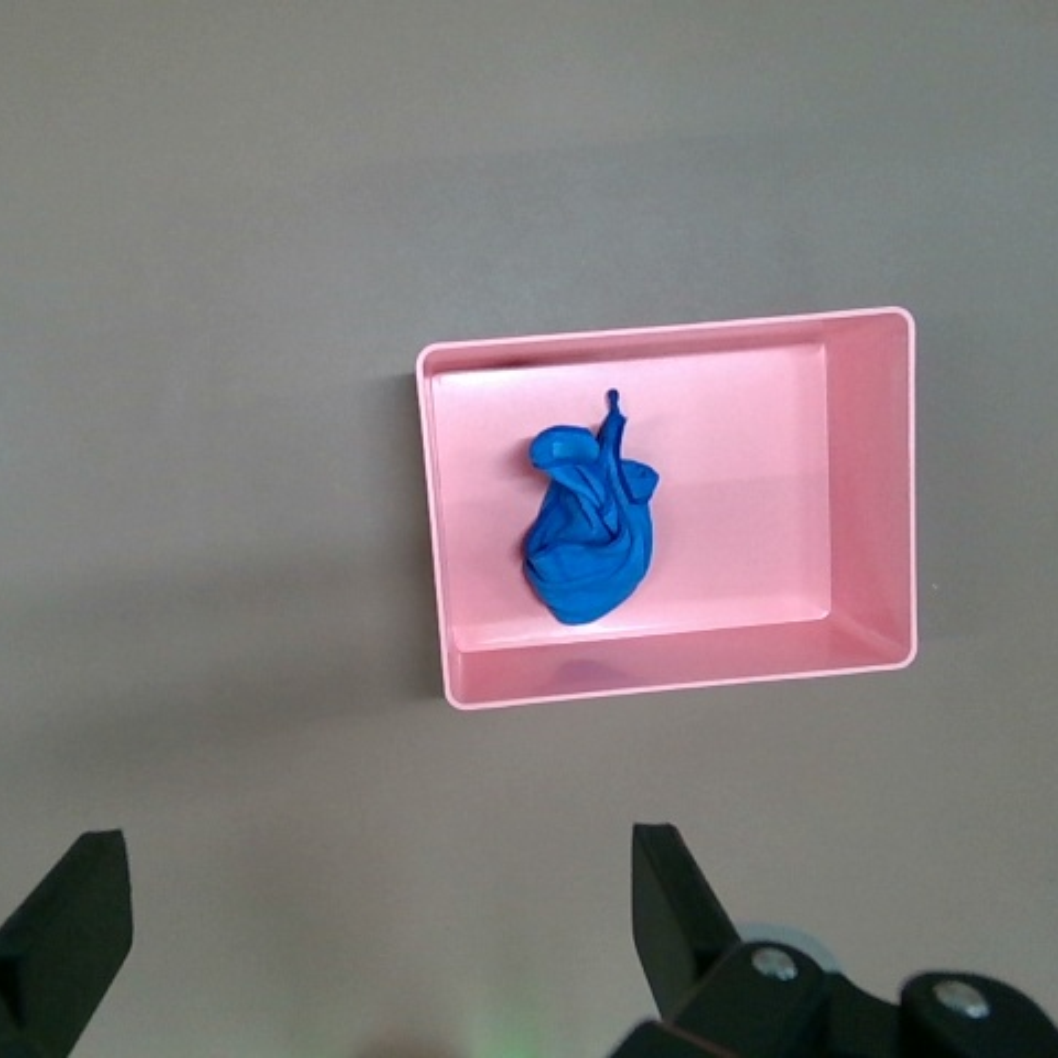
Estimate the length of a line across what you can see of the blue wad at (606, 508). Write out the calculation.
Physical size: about 7.8 cm
Edge pixels: (544, 504), (649, 511)
Size in pixels = sqrt((649 - 544)^2 + (511 - 504)^2) = 105 px
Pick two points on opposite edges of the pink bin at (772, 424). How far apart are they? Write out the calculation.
Physical size: about 33.5 cm
Edge pixels: (433, 528), (912, 489)
Size in pixels = sqrt((912 - 433)^2 + (528 - 489)^2) = 481 px
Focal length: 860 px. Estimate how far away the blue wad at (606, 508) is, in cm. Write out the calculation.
Distance from the camera = focal length * physical size / size in pixels = 860 * 7.8 / 105 = 63.9 cm
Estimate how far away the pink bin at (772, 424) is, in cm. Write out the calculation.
Distance from the camera = focal length * physical size / size in pixels = 860 * 33.5 / 481 = 59.9 cm
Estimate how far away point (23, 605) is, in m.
0.655
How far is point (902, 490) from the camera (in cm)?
57.5
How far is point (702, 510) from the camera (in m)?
0.657
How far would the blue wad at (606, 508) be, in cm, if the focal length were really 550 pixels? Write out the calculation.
Distance from the camera = focal length * physical size / size in pixels = 550 * 7.8 / 105 = 40.9 cm
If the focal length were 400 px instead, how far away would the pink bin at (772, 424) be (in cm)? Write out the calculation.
Distance from the camera = focal length * physical size / size in pixels = 400 * 33.5 / 481 = 27.9 cm
